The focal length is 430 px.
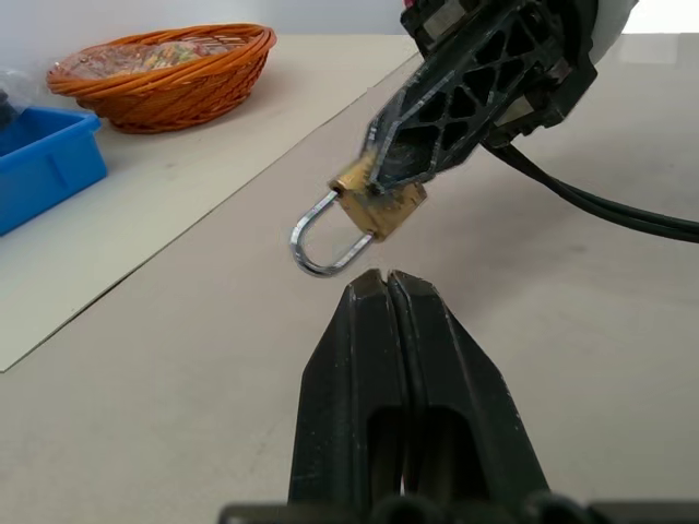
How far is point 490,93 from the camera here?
4.76 inches

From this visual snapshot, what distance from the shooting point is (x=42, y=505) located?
183 millimetres

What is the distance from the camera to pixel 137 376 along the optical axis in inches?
9.13

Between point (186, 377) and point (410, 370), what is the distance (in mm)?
194

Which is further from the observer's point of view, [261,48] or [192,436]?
[261,48]

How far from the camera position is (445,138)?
4.57 inches

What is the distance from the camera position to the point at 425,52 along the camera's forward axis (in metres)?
0.140

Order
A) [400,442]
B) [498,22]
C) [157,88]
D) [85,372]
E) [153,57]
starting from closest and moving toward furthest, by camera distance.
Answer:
[400,442]
[498,22]
[85,372]
[157,88]
[153,57]

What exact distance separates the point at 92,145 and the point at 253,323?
289mm

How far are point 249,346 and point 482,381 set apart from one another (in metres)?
0.191

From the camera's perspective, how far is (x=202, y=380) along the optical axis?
0.736 ft

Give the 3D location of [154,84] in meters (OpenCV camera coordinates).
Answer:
(-0.198, -0.184, 0.435)

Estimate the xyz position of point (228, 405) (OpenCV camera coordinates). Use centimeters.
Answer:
(-5.9, 6.9, 21.0)

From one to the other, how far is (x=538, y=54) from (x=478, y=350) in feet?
0.320

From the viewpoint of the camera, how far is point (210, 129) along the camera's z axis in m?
0.492

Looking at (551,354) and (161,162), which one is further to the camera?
(161,162)

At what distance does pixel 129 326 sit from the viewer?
0.263 metres

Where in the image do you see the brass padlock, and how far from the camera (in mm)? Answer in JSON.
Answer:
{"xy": [377, 203], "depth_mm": 116}
